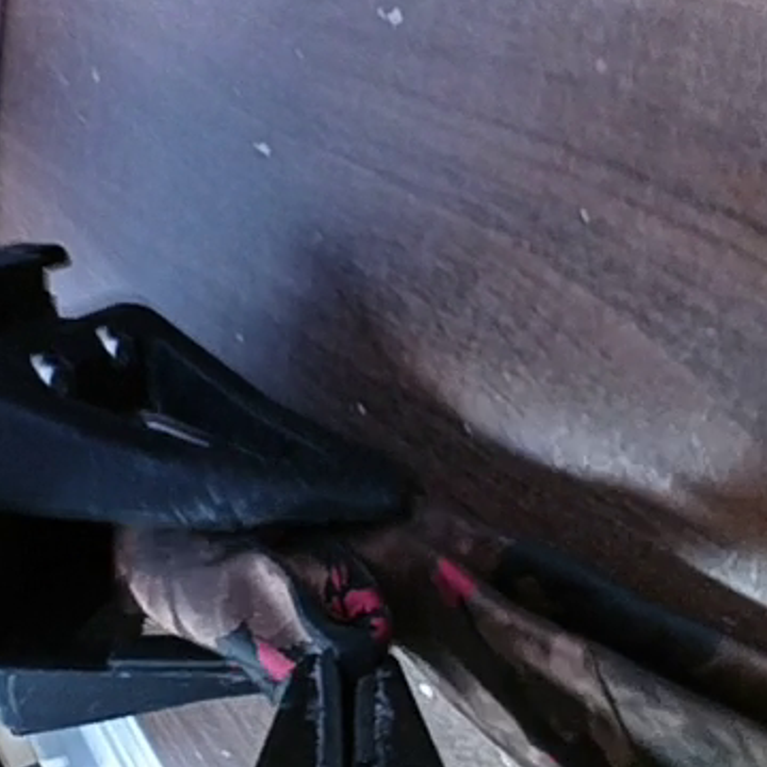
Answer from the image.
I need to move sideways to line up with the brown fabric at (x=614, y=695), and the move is 3.4 cm right.
